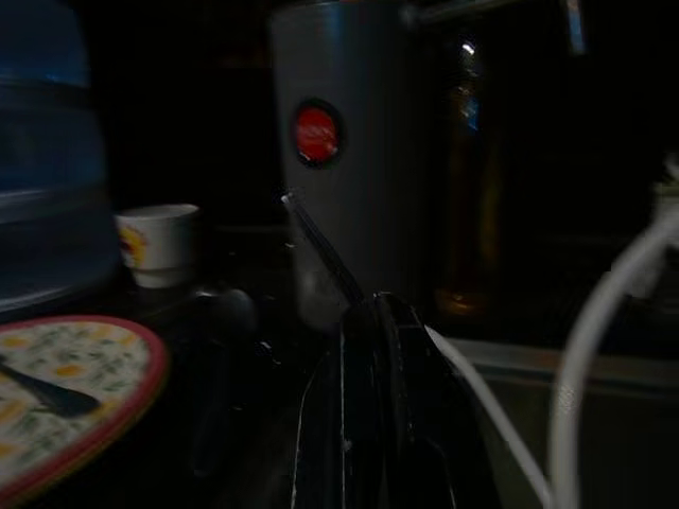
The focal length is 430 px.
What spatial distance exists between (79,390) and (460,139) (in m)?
0.32

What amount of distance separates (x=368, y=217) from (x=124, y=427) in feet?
0.66

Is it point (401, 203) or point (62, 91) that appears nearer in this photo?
point (401, 203)

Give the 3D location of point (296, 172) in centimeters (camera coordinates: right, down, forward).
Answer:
(-3.0, -5.3, 32.1)

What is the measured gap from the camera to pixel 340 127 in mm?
295

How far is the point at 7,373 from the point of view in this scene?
277 mm

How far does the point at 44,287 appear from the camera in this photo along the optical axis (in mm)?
411

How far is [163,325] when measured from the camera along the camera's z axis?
36.3cm

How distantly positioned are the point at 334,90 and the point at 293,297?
0.694ft

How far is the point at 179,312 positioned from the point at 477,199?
0.28 m

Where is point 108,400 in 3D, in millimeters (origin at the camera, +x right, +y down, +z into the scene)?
(-130, 91, 238)

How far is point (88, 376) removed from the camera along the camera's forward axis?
0.27 metres

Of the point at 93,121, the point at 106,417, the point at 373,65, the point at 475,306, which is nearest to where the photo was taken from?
the point at 106,417

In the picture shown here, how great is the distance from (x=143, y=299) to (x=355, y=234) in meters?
0.25

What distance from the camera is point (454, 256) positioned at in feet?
1.17

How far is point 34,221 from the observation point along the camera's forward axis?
402mm

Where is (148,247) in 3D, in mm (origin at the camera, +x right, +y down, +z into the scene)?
(-199, 6, 444)

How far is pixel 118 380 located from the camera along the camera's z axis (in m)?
0.26

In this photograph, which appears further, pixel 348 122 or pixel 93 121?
pixel 93 121

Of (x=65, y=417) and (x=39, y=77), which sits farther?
(x=39, y=77)

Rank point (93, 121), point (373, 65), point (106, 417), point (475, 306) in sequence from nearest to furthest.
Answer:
point (106, 417) → point (373, 65) → point (475, 306) → point (93, 121)

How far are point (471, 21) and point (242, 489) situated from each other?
29.4 centimetres

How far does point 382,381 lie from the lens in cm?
7.3
